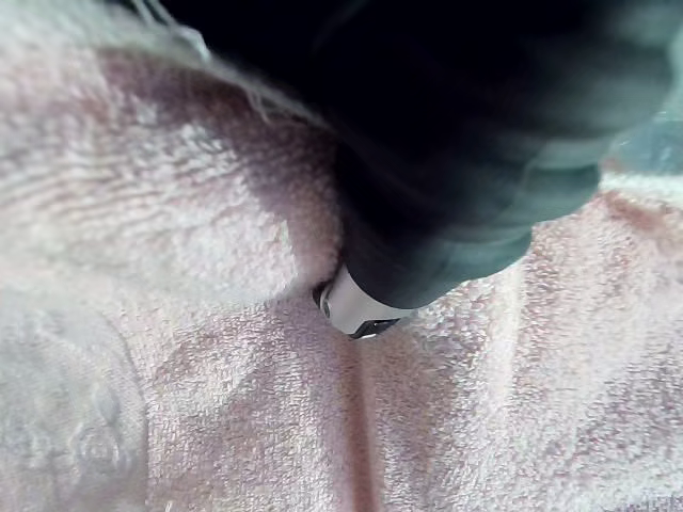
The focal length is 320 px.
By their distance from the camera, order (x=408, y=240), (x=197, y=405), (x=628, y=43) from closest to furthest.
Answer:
(x=628, y=43) < (x=408, y=240) < (x=197, y=405)

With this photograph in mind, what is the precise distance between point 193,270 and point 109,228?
0.018 meters

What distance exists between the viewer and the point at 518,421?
0.097 metres

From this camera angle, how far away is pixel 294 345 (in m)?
0.106

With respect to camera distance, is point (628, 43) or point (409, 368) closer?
point (628, 43)

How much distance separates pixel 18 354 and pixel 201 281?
55mm

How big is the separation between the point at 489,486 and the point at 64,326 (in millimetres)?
131

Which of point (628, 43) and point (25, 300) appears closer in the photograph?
point (628, 43)

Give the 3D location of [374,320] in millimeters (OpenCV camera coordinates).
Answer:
(6, 13, 77)

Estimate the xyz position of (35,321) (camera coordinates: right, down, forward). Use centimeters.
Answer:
(-8.3, 1.5, 8.4)

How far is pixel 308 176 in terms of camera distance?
0.237 feet

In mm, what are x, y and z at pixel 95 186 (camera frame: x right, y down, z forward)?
(-50, -16, 64)

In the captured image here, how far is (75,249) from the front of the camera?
67 millimetres

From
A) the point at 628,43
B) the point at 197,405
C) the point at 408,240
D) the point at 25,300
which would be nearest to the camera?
the point at 628,43

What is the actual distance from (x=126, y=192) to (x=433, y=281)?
2.58 inches

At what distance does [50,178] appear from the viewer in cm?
5.8

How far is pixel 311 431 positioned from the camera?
0.383 ft

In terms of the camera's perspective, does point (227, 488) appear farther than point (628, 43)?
Yes

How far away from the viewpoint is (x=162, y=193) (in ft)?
0.223

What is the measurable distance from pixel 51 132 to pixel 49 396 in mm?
83

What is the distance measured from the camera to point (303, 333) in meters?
0.105

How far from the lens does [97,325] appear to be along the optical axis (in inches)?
3.65

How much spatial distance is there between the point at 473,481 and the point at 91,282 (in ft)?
0.404
